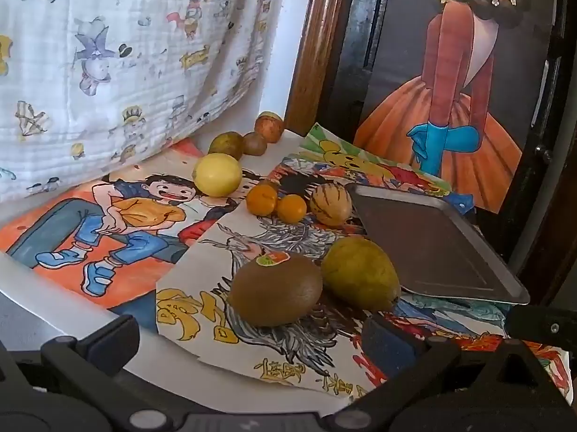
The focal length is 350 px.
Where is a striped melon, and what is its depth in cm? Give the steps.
Position in the image: (330, 201)
Opposite edges: (330, 183), (330, 226)
Size in the image = 226 − 183 = 43 px
Actual size ≈ 5.0 cm
Depth = focal length × actual size / size in the image = 350 × 5.0 / 43 = 40.7 cm
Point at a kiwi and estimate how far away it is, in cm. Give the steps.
Position in the image: (277, 288)
Opposite edges: (228, 296), (322, 282)
Size in the image = √((322 − 228)² + (296 − 282)²) = 95 px
Actual size ≈ 6.3 cm
Depth = focal length × actual size / size in the image = 350 × 6.3 / 95 = 23.2 cm
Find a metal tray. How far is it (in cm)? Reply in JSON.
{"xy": [439, 256], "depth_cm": 39.7}
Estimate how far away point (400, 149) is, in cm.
99.4
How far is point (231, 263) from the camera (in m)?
0.294
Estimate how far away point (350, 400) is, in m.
0.185
